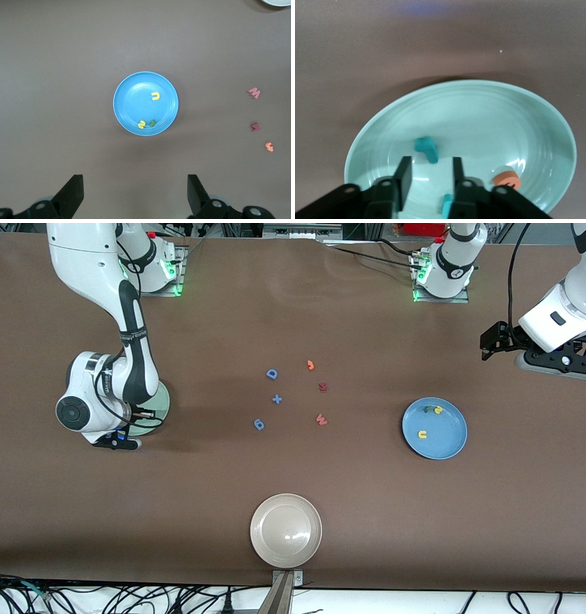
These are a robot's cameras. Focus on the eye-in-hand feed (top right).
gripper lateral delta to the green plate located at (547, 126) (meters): right by 0.096
